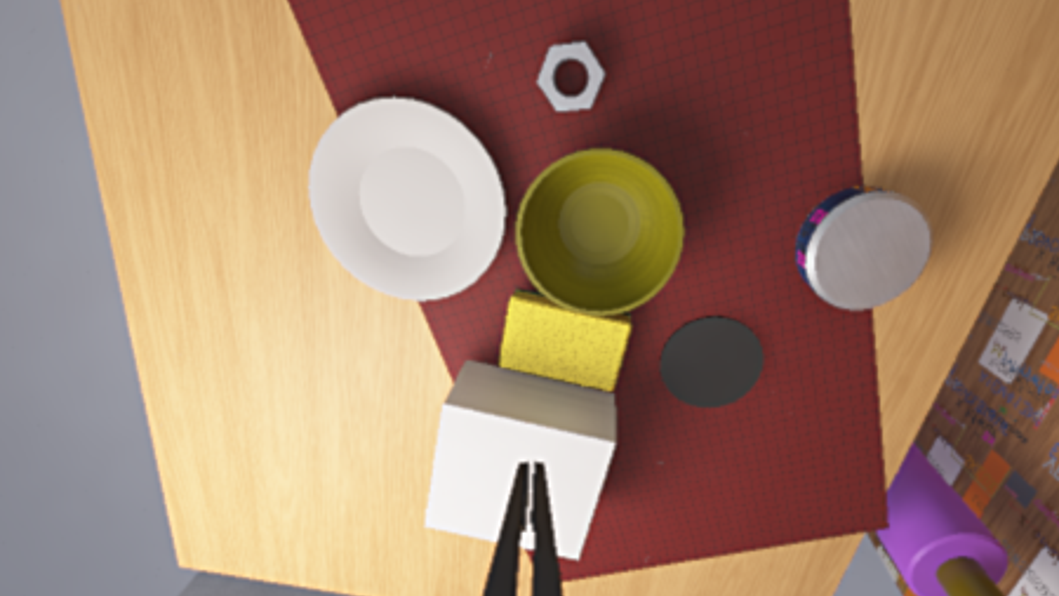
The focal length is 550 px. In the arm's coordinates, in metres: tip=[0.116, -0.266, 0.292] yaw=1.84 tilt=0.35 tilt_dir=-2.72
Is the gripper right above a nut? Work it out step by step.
Nut: at (551, 76)
Where the gripper would land: (583, 214)
Error right in the picture ≈ -0.021 m
Error up in the picture ≈ 0.093 m
Picture right, in the arm's axes = (cos(yaw), sin(yaw)) = (cos(1.84), sin(1.84)) = (-0.266, 0.964)
Picture up, in the arm's axes = (-sin(yaw), cos(yaw)) = (-0.964, -0.266)
Move = error right · picture right + error up · picture up = -0.021 · (-0.266, 0.964) + 0.093 · (-0.964, -0.266) = (-0.084, -0.045) m
New position = tip + move = (0.116, -0.266) + (-0.084, -0.045) = (0.032, -0.311) m
Distance to move = √((-0.084)² + (-0.045)²) = 0.095 m
Lined up (within 0.02 m)? 0.095 ≥ 0.02, so no
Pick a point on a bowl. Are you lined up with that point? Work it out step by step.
Bowl: at (598, 232)
Where the gripper would land: (583, 214)
Error right in the picture ≈ 0.013 m
Error up in the picture ≈ -0.014 m
Picture right, in the arm's axes = (cos(yaw), sin(yaw)) = (cos(1.84), sin(1.84)) = (-0.266, 0.964)
Picture up, in the arm's axes = (-sin(yaw), cos(yaw)) = (-0.964, -0.266)
Move = error right · picture right + error up · picture up = 0.013 · (-0.266, 0.964) + (-0.014) · (-0.964, -0.266) = (0.010, 0.016) m
New position = tip + move = (0.116, -0.266) + (0.010, 0.016) = (0.126, -0.250) m
Distance to move = √(0.010² + 0.016²) = 0.019 m
Lined up (within 0.02 m)? 0.019 < 0.02, so yes
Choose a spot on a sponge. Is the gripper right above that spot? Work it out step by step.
Sponge: at (563, 342)
Where the gripper would land: (583, 214)
Error right in the picture ≈ -0.014 m
Error up in the picture ≈ -0.098 m
Picture right, in the arm's axes = (cos(yaw), sin(yaw)) = (cos(1.84), sin(1.84)) = (-0.266, 0.964)
Picture up, in the arm's axes = (-sin(yaw), cos(yaw)) = (-0.964, -0.266)
Move = error right · picture right + error up · picture up = -0.014 · (-0.266, 0.964) + (-0.098) · (-0.964, -0.266) = (0.098, 0.013) m
New position = tip + move = (0.116, -0.266) + (0.098, 0.013) = (0.214, -0.253) m
Distance to move = √(0.098² + 0.013²) = 0.099 m
Lined up (within 0.02 m)? 0.099 ≥ 0.02, so no
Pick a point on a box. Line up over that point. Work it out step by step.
Box: at (509, 432)
Where the gripper would land: (583, 214)
Error right in the picture ≈ -0.051 m
Error up in the picture ≈ -0.151 m
Picture right, in the arm's axes = (cos(yaw), sin(yaw)) = (cos(1.84), sin(1.84)) = (-0.266, 0.964)
Picture up, in the arm's axes = (-sin(yaw), cos(yaw)) = (-0.964, -0.266)
Move = error right · picture right + error up · picture up = -0.051 · (-0.266, 0.964) + (-0.151) · (-0.964, -0.266) = (0.159, -0.009) m
New position = tip + move = (0.116, -0.266) + (0.159, -0.009) = (0.275, -0.275) m
Distance to move = √(0.159² + (-0.009)²) = 0.159 m
Lined up before moving (within 0.02 m)? 0.159 ≥ 0.02, so no
